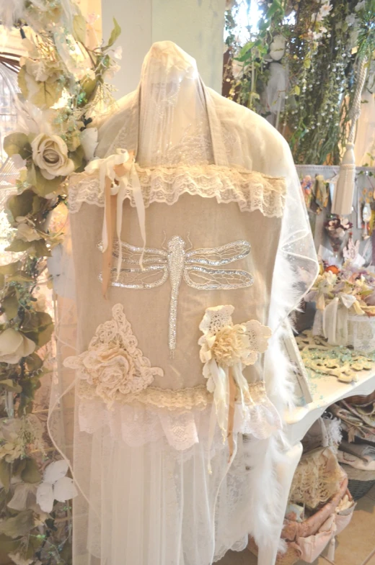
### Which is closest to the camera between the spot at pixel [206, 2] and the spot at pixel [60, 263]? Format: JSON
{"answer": "spot at pixel [60, 263]"}

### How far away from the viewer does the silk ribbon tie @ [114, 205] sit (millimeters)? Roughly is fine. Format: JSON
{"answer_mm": 893}

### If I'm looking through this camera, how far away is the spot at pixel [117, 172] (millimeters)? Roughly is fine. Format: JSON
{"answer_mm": 870}

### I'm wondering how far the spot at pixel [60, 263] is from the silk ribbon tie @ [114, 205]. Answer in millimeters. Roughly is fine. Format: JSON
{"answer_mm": 192}

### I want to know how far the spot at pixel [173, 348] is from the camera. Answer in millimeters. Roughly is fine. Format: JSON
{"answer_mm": 932}

